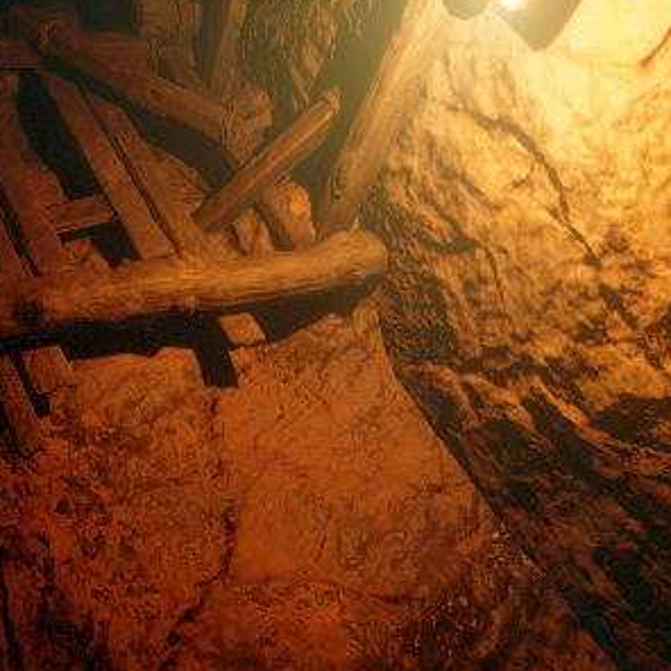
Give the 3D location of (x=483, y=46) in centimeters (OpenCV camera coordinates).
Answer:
(82, -161, 459)

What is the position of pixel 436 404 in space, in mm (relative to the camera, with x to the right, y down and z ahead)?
(704, 533, 5327)

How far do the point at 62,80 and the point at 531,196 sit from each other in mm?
3687

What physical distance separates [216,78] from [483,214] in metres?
2.80

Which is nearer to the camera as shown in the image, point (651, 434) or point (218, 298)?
point (651, 434)

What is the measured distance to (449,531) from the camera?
4880 millimetres

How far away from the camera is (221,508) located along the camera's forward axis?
433 centimetres

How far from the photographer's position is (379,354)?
5.66m

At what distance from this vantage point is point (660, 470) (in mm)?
3995

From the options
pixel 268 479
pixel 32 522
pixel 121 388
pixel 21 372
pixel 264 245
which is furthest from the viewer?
pixel 264 245

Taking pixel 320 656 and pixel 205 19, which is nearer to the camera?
pixel 320 656

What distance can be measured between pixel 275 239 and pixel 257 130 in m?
1.40

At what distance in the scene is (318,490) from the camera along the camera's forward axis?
188 inches

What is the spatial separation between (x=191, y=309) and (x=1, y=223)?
1367 millimetres

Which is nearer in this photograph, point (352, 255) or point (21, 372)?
point (21, 372)

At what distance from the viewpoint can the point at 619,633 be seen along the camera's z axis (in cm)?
440

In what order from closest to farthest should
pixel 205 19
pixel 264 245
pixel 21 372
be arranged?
1. pixel 21 372
2. pixel 264 245
3. pixel 205 19

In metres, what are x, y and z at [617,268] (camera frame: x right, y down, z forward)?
(1.42, -0.30, 3.99)

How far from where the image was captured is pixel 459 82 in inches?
188

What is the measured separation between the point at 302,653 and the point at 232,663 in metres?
0.42

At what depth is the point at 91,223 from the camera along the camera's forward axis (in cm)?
496

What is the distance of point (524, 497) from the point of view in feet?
15.9

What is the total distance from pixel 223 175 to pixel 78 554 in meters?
3.52
